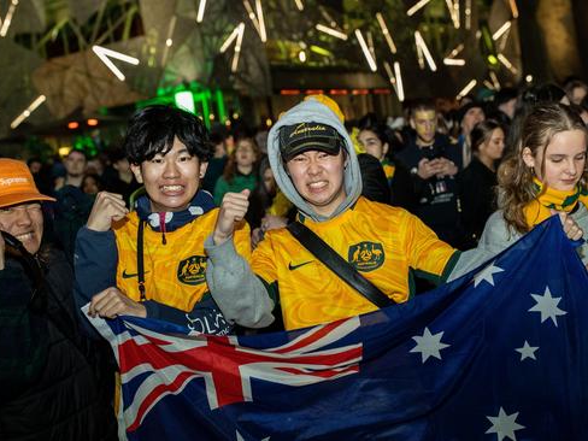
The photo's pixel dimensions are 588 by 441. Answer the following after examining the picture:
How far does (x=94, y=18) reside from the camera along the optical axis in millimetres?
23115

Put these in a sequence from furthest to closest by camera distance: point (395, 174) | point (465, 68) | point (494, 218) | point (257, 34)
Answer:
point (465, 68) > point (257, 34) > point (395, 174) > point (494, 218)

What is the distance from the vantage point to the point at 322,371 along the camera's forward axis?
2812 millimetres

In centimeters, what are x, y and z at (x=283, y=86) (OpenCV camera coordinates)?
(-36, -469, 2354)

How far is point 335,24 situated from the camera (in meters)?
23.9

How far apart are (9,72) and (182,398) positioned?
2339cm

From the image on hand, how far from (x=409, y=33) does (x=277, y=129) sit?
78.0ft

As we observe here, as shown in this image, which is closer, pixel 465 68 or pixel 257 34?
pixel 257 34

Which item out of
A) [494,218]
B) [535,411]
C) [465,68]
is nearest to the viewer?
[535,411]

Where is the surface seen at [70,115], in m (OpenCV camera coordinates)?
(-7.83, -3.69, 23.56)

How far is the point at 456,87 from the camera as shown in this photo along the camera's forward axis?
1062 inches

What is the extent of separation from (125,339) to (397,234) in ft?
4.16

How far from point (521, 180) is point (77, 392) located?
92.9 inches

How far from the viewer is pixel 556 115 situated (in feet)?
10.9

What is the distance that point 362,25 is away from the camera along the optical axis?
80.9 feet

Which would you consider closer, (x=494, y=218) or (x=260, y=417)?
(x=260, y=417)

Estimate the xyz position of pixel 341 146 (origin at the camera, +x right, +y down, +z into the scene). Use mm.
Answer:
(220, -342, 3118)

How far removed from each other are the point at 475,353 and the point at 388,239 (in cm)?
60

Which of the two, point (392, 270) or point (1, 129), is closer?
point (392, 270)

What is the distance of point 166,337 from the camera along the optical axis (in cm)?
286

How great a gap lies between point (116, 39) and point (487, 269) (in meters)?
22.1

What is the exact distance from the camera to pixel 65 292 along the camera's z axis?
3.17 metres

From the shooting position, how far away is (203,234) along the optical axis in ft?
10.4
